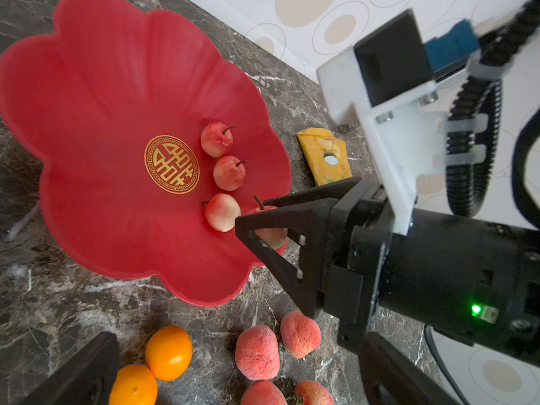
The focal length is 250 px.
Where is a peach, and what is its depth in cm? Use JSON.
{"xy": [257, 358], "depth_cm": 21.3}
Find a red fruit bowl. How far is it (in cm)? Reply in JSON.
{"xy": [112, 90], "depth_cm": 21.8}
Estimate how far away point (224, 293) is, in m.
0.193
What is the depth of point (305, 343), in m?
0.256
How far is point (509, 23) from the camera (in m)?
0.098
